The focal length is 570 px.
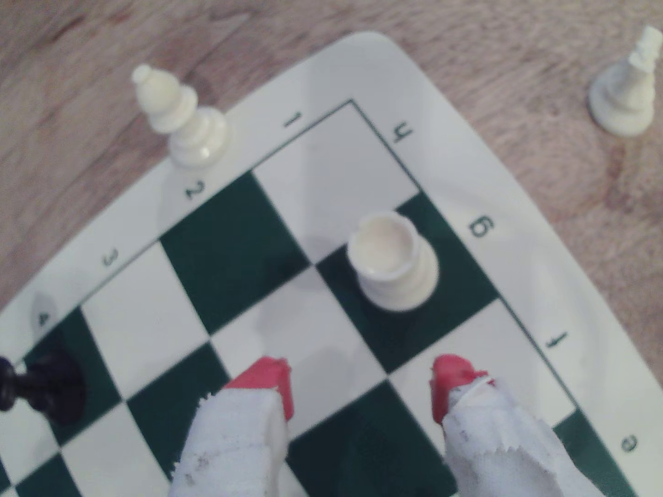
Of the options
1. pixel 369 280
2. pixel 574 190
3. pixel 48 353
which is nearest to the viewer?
pixel 369 280

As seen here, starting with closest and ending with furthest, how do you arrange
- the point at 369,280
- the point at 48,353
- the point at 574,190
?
the point at 369,280
the point at 574,190
the point at 48,353

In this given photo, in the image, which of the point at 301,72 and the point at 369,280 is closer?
the point at 369,280

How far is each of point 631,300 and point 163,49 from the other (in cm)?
18.4

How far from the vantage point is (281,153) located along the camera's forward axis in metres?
0.172

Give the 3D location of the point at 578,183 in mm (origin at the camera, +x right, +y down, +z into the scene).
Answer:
(71, -19, 151)

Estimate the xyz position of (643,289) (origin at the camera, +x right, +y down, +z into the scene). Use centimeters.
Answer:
(8.7, 1.1, 13.9)

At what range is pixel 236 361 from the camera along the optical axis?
158 millimetres

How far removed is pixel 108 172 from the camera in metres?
0.187

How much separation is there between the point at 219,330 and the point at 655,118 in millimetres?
150

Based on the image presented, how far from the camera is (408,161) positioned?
0.163 metres

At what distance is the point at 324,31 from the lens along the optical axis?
0.183 m

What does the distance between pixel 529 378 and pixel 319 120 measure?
3.88 inches

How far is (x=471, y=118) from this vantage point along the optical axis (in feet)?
0.536

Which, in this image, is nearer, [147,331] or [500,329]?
[500,329]

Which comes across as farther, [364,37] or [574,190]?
[364,37]

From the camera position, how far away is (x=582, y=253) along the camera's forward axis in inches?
5.74

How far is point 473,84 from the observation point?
16.6 centimetres

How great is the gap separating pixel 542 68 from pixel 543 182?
1.59 inches

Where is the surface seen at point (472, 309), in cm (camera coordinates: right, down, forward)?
(3.7, 1.6, 14.8)

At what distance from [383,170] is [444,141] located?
20 millimetres

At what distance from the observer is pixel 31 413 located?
0.555 ft

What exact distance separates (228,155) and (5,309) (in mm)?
110
